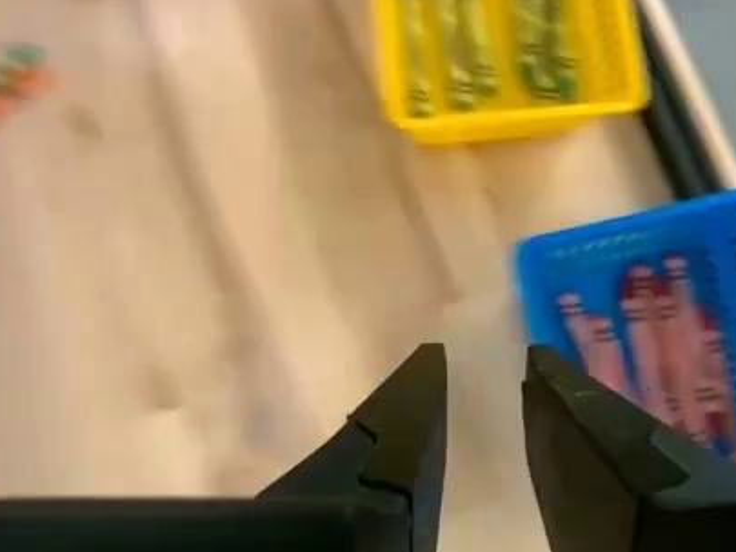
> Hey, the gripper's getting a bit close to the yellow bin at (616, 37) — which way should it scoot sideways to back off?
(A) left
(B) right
(A)
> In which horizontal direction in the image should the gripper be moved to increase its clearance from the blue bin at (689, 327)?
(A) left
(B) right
(A)
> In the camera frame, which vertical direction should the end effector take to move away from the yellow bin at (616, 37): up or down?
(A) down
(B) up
(A)
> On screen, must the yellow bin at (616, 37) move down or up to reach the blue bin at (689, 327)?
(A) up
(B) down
(B)
